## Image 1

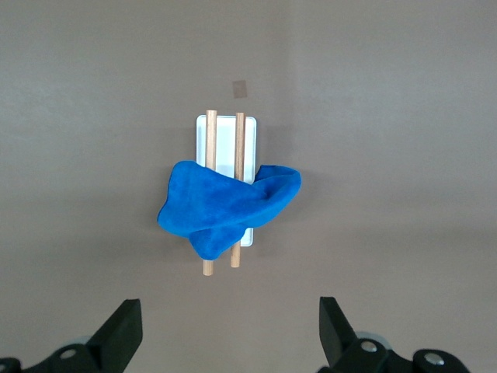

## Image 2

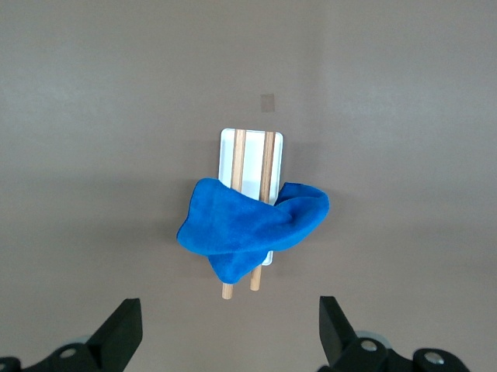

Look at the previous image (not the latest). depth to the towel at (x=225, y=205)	40.9 cm
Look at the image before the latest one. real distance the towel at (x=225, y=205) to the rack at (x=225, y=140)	11.0 cm
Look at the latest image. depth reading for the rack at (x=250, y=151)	43.6 cm
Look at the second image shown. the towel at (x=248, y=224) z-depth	39.0 cm
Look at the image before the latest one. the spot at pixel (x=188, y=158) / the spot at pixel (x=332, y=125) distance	27.0 cm
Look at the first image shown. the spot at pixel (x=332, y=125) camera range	55.4 cm
